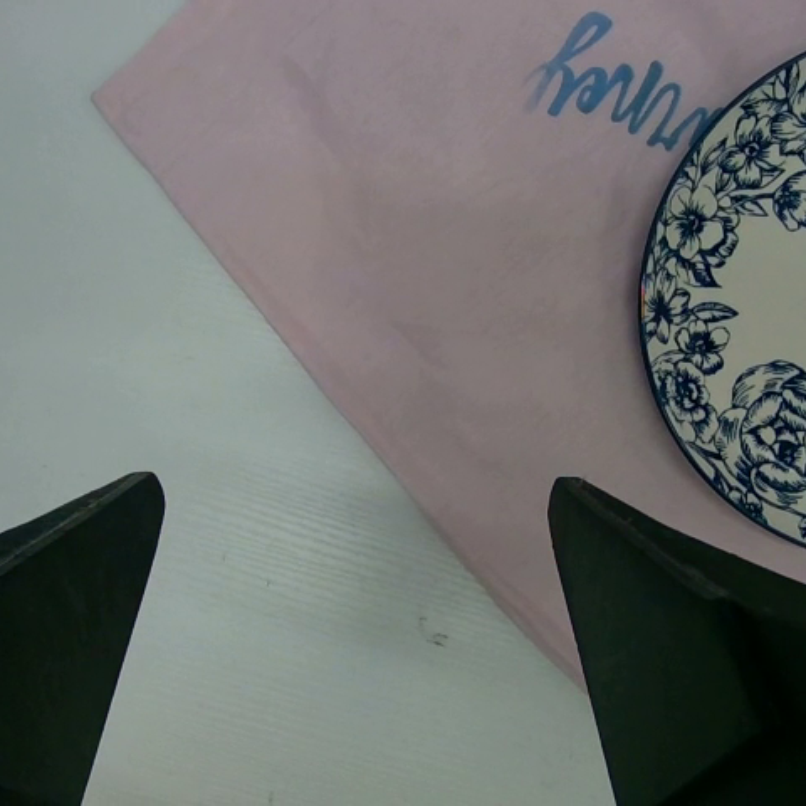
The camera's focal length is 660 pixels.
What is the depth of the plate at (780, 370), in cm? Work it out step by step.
True span ≈ 19.0 cm
Endpoints: (780, 66), (780, 534)
Apparent span = 534 − 66 = 468 px
Depth = focal length × true span ÷ apparent span = 660 × 19.0 ÷ 468 = 26.8 cm
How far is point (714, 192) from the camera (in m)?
0.274
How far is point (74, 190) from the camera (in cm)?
30.9
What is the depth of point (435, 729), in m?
0.310
